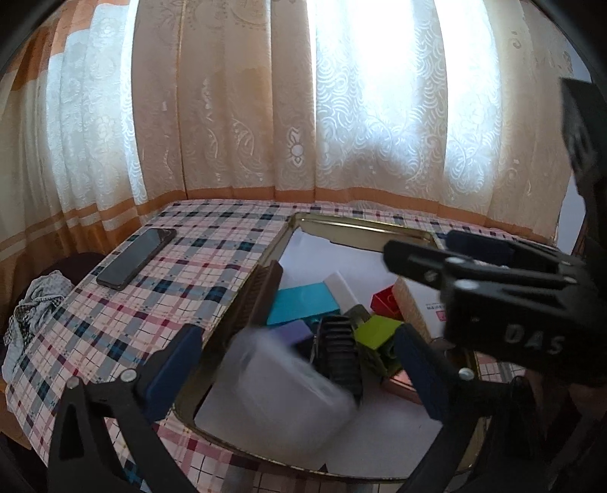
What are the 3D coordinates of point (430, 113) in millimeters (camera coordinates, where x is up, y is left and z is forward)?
(271, -248, 315)

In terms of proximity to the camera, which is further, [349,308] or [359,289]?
[359,289]

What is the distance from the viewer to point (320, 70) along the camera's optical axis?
305 mm

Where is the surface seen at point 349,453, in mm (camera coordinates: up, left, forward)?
(-134, -36, 115)

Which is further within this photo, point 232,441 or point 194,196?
point 194,196

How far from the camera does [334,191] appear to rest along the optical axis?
0.463m

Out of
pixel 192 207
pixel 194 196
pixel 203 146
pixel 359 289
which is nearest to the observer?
pixel 359 289

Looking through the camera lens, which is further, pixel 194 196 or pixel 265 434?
pixel 194 196

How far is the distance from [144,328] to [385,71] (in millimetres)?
547

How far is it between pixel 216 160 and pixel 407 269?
1.555 feet

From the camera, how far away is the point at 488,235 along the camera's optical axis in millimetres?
393

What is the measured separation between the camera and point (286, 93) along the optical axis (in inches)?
13.52

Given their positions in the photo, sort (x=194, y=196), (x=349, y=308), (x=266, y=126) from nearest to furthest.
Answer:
(x=349, y=308) < (x=266, y=126) < (x=194, y=196)

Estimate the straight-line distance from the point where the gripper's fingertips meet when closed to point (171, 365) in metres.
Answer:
0.075

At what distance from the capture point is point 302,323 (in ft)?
0.555

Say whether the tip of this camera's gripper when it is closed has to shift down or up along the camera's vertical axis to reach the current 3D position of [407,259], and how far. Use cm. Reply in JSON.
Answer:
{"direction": "up", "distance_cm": 3.5}

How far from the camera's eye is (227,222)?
0.410 meters

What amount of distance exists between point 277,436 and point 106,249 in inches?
32.56

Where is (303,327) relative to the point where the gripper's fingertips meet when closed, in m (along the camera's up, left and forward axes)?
(-0.015, -0.005, 0.036)

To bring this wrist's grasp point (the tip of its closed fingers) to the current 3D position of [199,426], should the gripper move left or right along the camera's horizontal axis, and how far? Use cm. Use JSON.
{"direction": "left", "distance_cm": 7.1}

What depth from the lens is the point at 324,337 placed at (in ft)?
0.526

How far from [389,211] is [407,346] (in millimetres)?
424

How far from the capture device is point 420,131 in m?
0.347

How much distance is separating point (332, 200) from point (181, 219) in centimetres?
31.7

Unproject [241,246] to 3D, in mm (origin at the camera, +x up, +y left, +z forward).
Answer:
(19, 84, 343)

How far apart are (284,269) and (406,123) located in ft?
1.188

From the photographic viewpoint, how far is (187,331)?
0.299 feet
